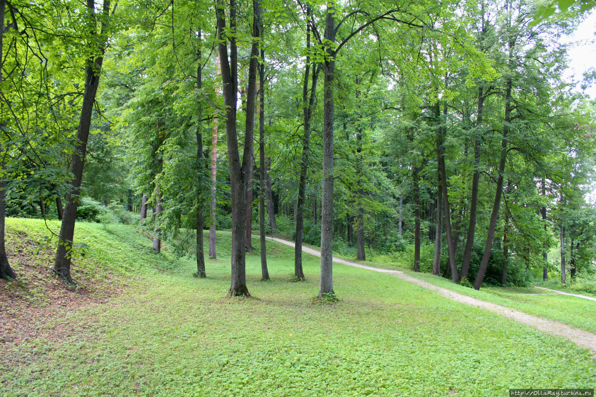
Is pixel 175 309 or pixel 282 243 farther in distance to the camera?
pixel 282 243

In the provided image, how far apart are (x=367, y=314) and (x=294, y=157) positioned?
19.2ft

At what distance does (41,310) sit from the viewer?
18.1ft

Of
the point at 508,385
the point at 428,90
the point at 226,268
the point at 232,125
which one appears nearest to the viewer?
the point at 508,385

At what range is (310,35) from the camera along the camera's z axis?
9805 mm

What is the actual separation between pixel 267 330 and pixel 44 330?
132 inches

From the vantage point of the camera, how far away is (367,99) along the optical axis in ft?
49.5

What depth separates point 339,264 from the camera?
17062mm

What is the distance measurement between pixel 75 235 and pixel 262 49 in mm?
8429

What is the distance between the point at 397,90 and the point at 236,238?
33.1 ft

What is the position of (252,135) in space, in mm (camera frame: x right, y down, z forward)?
(-1246, -1720, 8555)

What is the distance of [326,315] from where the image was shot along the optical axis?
6.34 meters

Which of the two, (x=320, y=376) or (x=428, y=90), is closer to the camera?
(x=320, y=376)

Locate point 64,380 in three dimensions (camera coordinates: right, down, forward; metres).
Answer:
(-2.61, 2.03, 3.51)

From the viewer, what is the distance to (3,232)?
237 inches

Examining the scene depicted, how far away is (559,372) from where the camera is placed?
3.87m

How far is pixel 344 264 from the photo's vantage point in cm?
1748

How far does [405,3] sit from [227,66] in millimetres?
4372

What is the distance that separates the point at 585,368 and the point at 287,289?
21.9ft

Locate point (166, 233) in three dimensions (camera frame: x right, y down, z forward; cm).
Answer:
(-484, 130, 1158)

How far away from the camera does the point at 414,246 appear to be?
71.9 feet

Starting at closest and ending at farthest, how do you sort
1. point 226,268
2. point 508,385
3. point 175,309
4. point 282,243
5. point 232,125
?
point 508,385, point 175,309, point 232,125, point 226,268, point 282,243

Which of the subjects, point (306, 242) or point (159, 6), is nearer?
point (159, 6)
